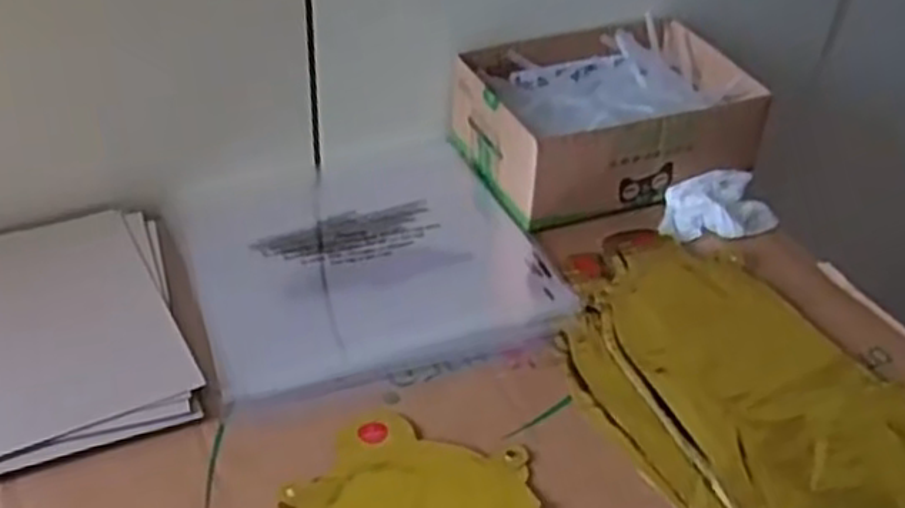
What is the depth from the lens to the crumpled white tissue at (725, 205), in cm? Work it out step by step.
Edge pixels: (657, 229), (778, 220)
Physical size across the view ≈ 8.1 cm
Size in the image = √((778 - 657)² + (229 - 220)²) = 121 px
Focal length ≈ 950 px
Distance from the camera = focal length · physical size / size in the image = 950 · 8.1 / 121 = 63.6 cm
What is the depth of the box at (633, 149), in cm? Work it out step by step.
Edge pixels: (458, 150), (764, 85)
Physical size across the view ≈ 22.2 cm
Size in the image = √((764 - 458)² + (150 - 85)²) = 313 px
Distance from the camera = focal length · physical size / size in the image = 950 · 22.2 / 313 = 67.4 cm
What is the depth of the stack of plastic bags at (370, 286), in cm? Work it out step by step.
Edge pixels: (203, 320), (541, 250)
Physical size across the view ≈ 21.7 cm
Size in the image = √((541 - 203)² + (320 - 250)²) = 345 px
Distance from the camera = focal length · physical size / size in the image = 950 · 21.7 / 345 = 59.8 cm
